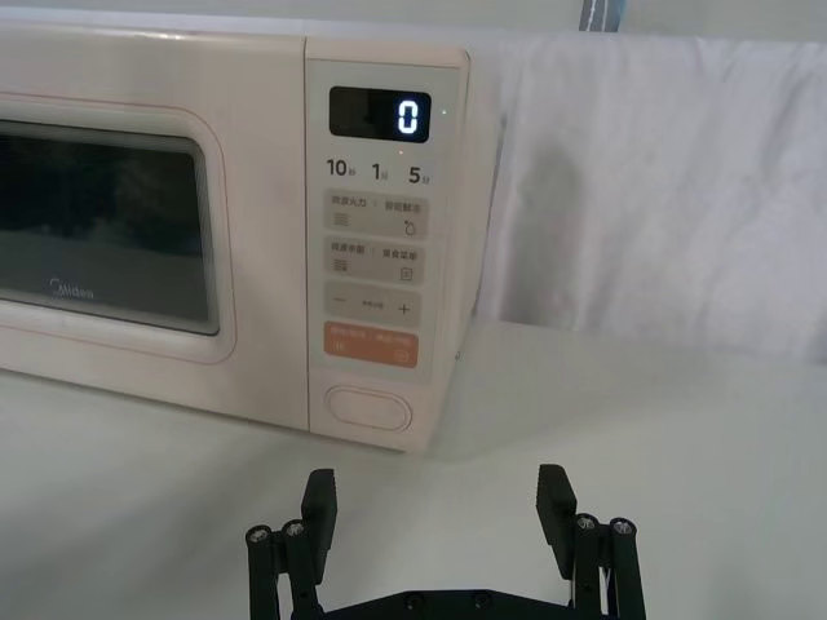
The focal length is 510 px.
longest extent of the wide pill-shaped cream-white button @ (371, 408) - 5.6 centimeters.
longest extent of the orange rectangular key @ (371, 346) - 5.8 centimeters.
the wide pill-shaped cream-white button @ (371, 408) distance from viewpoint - 32.5 centimeters.
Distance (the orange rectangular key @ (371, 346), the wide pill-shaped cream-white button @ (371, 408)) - 4.5 centimeters.
